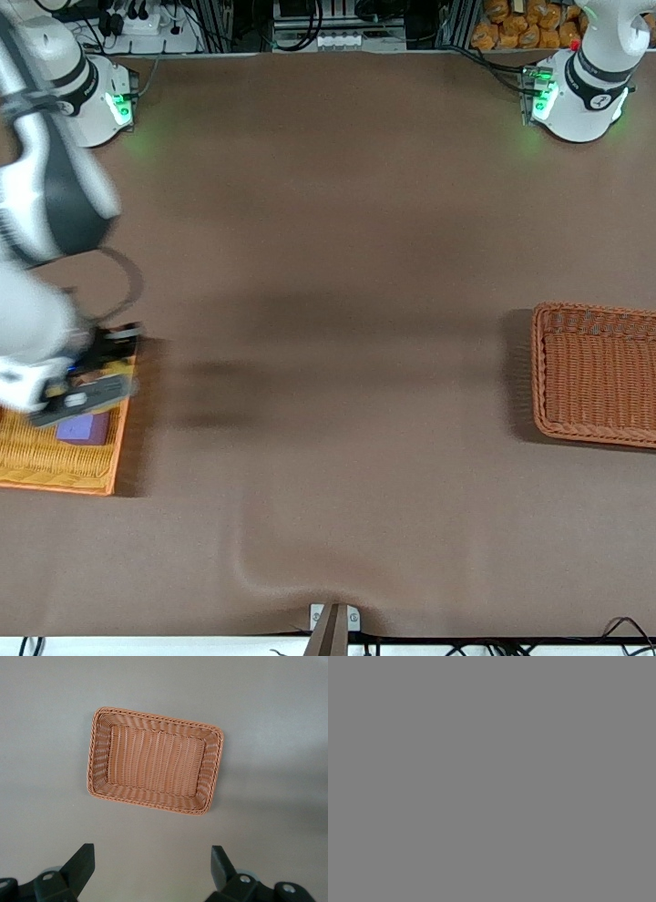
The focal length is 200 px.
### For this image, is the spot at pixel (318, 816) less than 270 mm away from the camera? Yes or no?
no

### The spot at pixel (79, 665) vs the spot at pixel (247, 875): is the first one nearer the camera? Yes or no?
no

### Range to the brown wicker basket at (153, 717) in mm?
approx. 512 mm

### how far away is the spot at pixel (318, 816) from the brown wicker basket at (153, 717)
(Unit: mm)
approx. 574 mm

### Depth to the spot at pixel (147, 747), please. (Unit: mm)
approx. 578 mm

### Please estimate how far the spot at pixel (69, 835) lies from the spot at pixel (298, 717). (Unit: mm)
approx. 775 mm

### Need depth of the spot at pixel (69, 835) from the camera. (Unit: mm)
approx. 635 mm

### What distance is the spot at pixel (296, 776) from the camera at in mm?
approx. 585 mm

